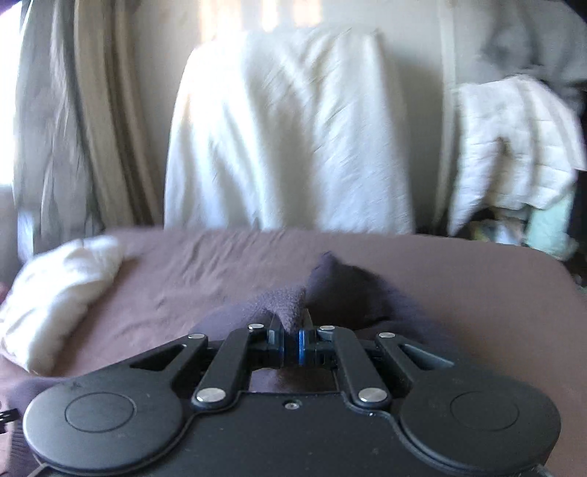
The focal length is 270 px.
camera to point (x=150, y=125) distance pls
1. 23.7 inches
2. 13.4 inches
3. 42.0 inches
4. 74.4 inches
3
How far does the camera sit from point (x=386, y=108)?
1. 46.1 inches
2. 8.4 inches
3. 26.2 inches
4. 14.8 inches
3
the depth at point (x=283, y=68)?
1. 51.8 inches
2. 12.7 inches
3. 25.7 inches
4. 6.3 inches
3
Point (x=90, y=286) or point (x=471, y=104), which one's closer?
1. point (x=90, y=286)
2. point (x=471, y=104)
1
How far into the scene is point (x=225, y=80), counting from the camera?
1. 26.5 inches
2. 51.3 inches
1
